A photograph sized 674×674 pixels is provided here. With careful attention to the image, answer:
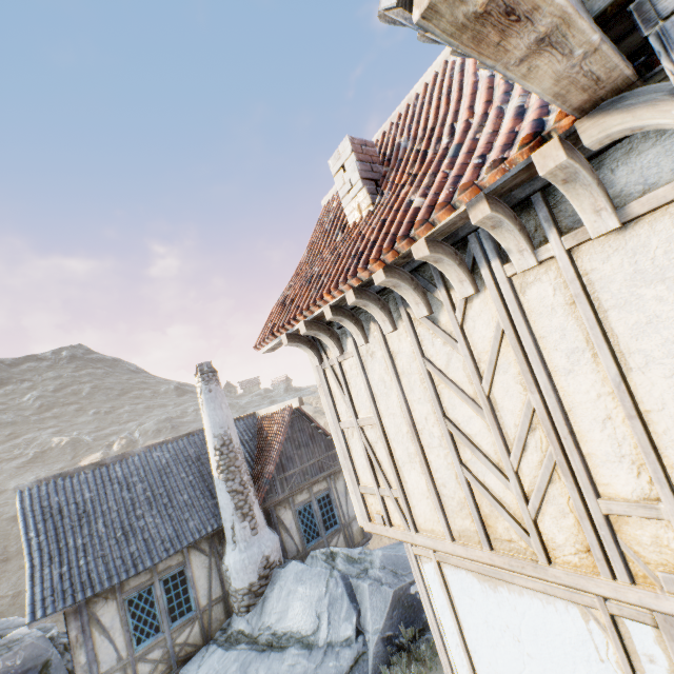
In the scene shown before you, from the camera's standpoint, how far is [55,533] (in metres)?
9.13

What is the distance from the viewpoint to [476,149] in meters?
2.74

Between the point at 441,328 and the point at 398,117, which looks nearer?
the point at 441,328

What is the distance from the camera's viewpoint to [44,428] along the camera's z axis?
64.1 metres

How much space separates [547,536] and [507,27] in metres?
3.30

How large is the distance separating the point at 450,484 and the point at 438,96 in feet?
15.4

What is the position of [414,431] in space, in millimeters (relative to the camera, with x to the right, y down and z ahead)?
(842, 1025, 3664)

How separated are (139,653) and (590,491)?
11803 millimetres

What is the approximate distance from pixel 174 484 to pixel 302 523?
4.55 metres

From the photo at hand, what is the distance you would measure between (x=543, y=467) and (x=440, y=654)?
415 centimetres

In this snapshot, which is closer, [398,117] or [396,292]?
[396,292]

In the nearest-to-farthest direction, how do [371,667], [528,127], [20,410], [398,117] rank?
1. [528,127]
2. [398,117]
3. [371,667]
4. [20,410]

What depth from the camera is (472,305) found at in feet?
9.60

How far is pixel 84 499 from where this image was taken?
1008 cm

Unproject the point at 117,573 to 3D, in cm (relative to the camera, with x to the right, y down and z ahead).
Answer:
(-568, 611, 871)

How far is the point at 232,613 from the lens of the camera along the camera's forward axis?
10281mm

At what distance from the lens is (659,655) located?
2.75 metres

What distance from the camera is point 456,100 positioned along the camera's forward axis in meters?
3.78

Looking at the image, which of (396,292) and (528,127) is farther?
(396,292)

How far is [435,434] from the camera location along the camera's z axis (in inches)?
137

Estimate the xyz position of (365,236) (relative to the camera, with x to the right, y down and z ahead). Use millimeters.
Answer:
(316, -1098, 3680)

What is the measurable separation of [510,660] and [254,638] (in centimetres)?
771

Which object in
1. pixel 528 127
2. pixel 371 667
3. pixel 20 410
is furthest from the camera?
pixel 20 410
